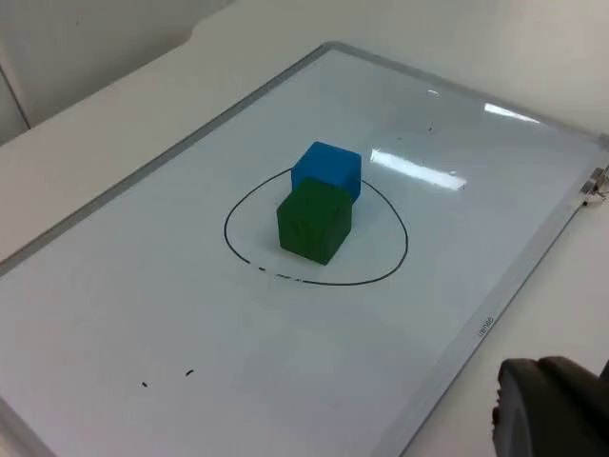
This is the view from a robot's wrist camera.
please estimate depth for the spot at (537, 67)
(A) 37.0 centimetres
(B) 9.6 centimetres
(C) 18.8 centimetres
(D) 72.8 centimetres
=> D
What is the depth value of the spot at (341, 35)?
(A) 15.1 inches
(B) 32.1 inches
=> B
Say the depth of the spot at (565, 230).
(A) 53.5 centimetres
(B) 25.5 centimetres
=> A
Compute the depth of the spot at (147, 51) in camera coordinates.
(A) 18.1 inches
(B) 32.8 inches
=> B
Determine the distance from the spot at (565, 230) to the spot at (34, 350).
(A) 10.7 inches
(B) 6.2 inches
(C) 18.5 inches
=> C
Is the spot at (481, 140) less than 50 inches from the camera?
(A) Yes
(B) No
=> A
